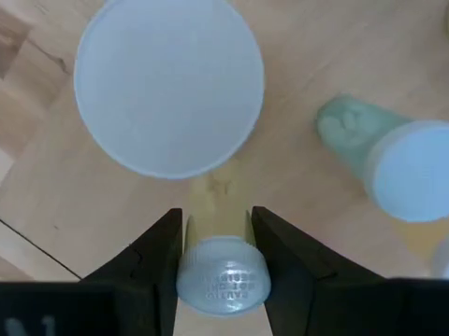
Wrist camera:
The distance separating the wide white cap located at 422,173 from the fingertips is 0.062 m.
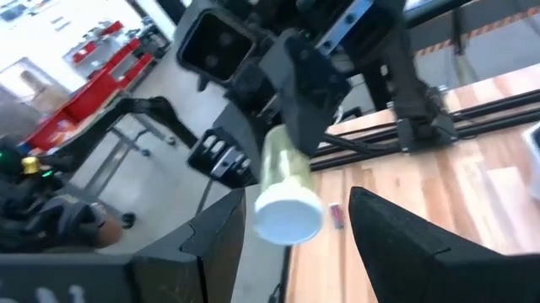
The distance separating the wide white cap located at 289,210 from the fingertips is 0.006 m.
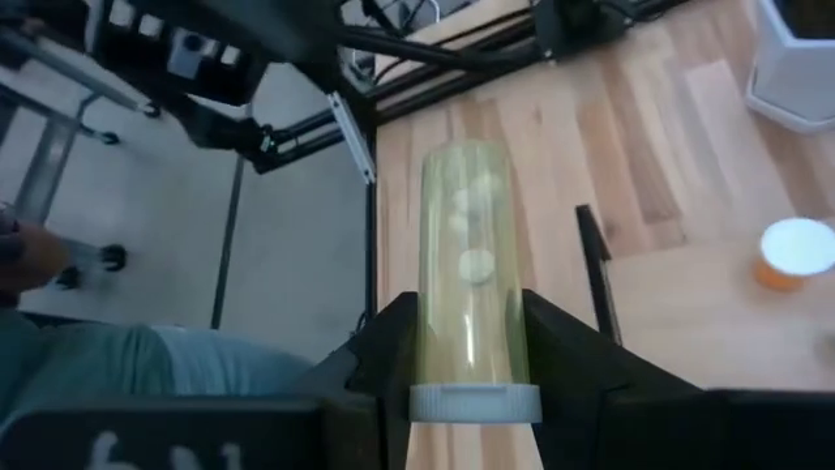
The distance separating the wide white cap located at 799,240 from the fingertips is 0.341 m.
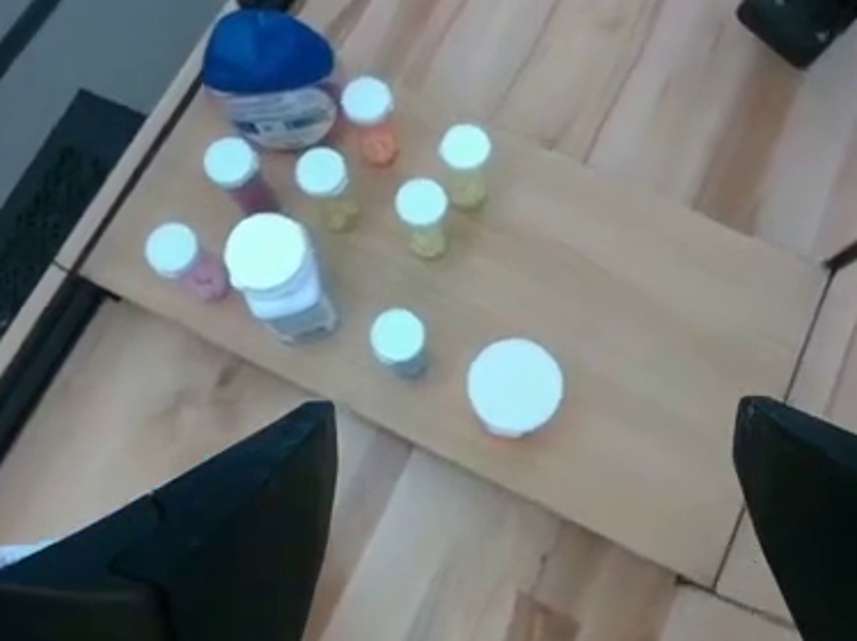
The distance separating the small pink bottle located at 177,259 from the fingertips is 0.314 m.
